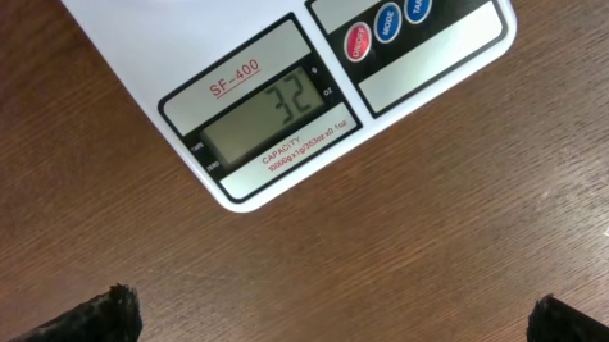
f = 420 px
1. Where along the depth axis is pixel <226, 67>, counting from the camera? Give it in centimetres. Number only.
17.2
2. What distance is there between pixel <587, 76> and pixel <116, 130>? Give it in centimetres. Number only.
22.6
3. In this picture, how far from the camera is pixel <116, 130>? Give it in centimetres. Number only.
20.4
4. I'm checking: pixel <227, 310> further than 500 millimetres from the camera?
no
